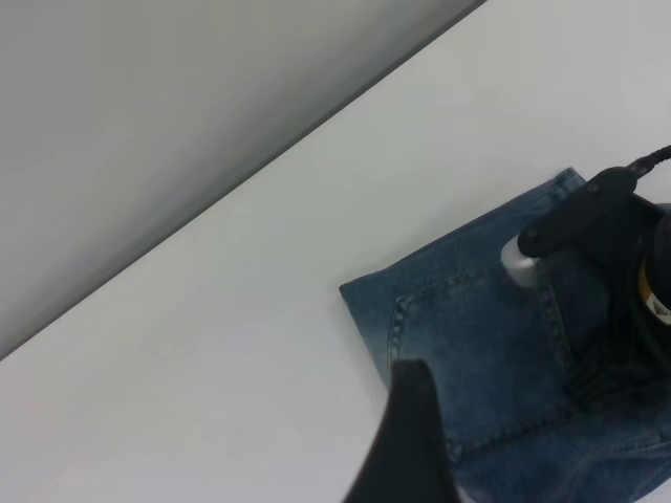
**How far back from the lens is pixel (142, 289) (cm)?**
50.2 cm

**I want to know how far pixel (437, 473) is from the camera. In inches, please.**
3.5 in

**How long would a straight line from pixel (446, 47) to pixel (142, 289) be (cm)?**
31.0 cm

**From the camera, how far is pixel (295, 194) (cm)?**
51.3 cm

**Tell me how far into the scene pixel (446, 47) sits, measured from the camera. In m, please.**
0.523 m

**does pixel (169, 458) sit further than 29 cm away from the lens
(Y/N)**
Y

